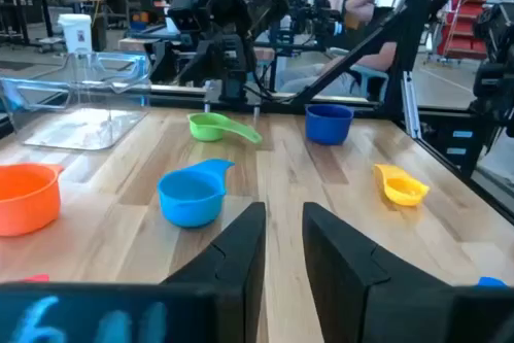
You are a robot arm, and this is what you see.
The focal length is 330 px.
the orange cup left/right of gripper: left
